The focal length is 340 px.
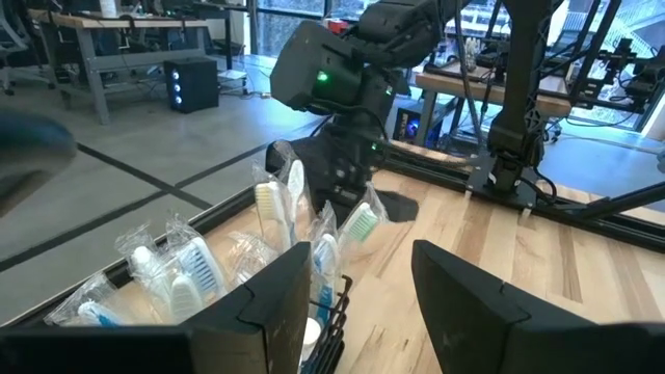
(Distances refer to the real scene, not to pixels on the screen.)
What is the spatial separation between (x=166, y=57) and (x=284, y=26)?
2227 millimetres

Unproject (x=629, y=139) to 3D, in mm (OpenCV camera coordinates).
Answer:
(3281, -562, 3704)

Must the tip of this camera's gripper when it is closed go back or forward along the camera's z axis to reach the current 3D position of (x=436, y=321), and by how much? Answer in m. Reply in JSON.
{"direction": "back", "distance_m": 0.023}

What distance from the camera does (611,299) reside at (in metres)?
0.443

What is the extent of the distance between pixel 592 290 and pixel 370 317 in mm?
319

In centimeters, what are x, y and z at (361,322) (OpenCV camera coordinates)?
(3.0, 14.9, 37.7)

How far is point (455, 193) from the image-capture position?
66.9 centimetres

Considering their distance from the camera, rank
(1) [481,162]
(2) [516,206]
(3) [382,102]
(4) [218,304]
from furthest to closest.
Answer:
(1) [481,162] → (2) [516,206] → (3) [382,102] → (4) [218,304]

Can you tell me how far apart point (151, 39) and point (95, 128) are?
3.768 ft

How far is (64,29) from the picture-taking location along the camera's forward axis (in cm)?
297.3

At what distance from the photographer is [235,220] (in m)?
0.518

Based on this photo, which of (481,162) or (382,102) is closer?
(382,102)

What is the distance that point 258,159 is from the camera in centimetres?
275.9

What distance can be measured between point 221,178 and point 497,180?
211.6 cm

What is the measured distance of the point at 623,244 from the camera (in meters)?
0.561

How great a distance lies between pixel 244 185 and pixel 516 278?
2.110m

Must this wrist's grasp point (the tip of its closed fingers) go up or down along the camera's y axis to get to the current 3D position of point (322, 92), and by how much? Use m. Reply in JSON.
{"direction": "up", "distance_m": 0.106}

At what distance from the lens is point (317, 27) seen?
29.0cm

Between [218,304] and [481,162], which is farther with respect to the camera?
[481,162]

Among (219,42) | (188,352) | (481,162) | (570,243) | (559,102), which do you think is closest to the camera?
(188,352)

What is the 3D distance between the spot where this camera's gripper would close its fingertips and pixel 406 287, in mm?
347

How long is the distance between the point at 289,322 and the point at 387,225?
0.484 meters

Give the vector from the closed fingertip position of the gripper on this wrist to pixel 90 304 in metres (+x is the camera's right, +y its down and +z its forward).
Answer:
(-0.127, 0.036, 0.049)

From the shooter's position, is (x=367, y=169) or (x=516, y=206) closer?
(x=367, y=169)

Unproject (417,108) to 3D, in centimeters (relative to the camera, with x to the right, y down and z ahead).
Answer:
(61.9, -61.2, 252.1)

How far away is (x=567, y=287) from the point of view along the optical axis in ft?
1.495

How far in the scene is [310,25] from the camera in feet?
0.947
